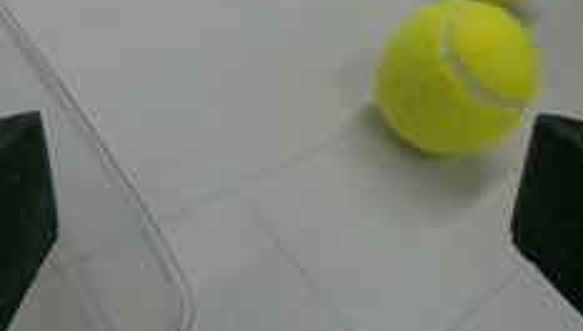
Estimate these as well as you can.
farther from lens, the surface at (529, 184) or the surface at (474, 121): the surface at (474, 121)
the surface at (411, 259) distance from lens: 8.4 in
real distance the surface at (324, 317) to the surface at (474, 121): 3.8 in
the surface at (43, 11) → the surface at (481, 236) length: 9.0 in
the surface at (43, 11) depth: 10.3 in
the surface at (374, 312) vs the surface at (481, 236) nearer: the surface at (374, 312)
distance from the surface at (374, 312) to the surface at (529, 184): 4.4 in
the surface at (324, 317) depth from viewpoint: 7.4 in
